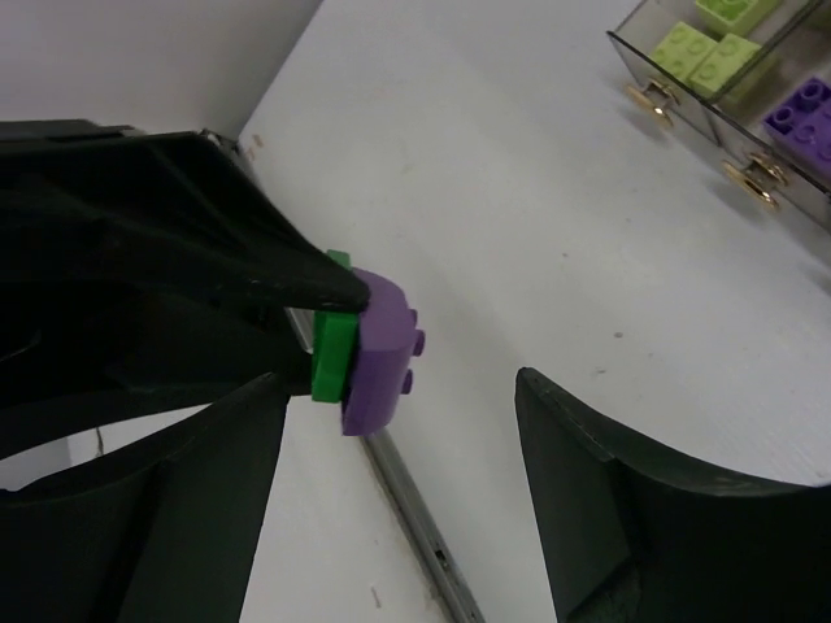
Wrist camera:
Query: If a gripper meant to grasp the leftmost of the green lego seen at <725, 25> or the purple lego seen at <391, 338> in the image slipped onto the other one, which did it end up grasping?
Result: the green lego
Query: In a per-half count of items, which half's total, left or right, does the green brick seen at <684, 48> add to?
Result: right
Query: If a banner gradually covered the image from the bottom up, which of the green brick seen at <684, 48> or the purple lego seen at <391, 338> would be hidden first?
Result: the purple lego
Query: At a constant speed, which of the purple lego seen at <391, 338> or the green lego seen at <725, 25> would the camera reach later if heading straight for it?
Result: the green lego
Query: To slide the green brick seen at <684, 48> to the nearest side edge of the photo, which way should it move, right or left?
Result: right
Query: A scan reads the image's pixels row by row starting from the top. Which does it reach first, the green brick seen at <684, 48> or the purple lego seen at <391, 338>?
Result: the green brick
